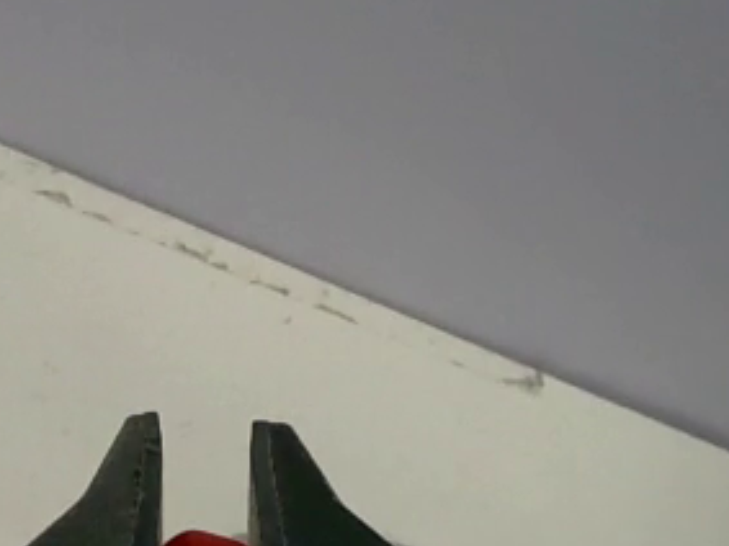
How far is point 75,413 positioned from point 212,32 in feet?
0.53

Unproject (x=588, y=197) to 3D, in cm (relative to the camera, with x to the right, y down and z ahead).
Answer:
(7.7, -2.6, 37.0)

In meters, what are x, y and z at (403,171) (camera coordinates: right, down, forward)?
(0.014, -0.039, 0.395)

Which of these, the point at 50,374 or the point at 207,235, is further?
the point at 207,235

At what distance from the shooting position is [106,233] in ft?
1.50

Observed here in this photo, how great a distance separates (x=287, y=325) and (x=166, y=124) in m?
0.10

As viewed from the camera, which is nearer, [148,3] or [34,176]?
[148,3]

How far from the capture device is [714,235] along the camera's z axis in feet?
1.18

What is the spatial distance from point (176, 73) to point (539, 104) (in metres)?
0.15

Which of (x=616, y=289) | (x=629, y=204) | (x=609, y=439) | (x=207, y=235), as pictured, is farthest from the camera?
(x=207, y=235)

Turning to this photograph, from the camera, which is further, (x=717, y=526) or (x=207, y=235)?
(x=207, y=235)

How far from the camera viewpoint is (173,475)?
15.19 inches

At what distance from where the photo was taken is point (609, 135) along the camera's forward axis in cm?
34.9

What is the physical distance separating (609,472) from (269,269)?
16.6 cm

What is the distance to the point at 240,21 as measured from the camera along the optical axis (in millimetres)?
375

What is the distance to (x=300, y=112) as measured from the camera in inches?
15.56

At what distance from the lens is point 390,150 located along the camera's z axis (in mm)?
390

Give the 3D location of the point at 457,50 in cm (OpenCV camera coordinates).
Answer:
(3.0, -7.4, 34.8)

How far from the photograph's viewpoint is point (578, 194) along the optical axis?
0.37 m

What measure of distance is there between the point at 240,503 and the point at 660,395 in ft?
0.57

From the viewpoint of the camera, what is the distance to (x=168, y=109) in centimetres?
42.2

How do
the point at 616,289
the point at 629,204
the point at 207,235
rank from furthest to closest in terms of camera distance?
1. the point at 207,235
2. the point at 616,289
3. the point at 629,204

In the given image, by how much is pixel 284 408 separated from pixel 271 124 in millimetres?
115
